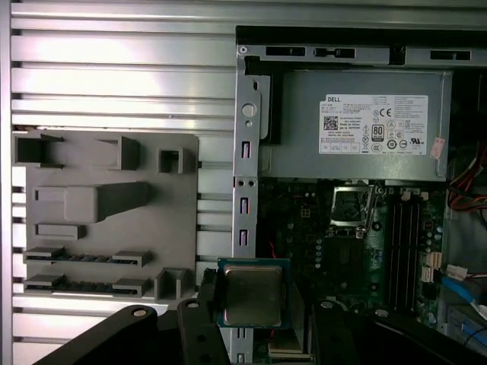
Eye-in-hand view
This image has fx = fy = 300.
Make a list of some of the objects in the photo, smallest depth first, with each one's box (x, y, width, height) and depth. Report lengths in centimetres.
1. metal CPU socket: [222, 260, 64, 67], 15.6 cm
2. blue cable: [442, 276, 33, 27], 32.7 cm
3. black RAM slot: [384, 198, 37, 115], 35.7 cm
4. green motherboard: [257, 179, 188, 147], 36.2 cm

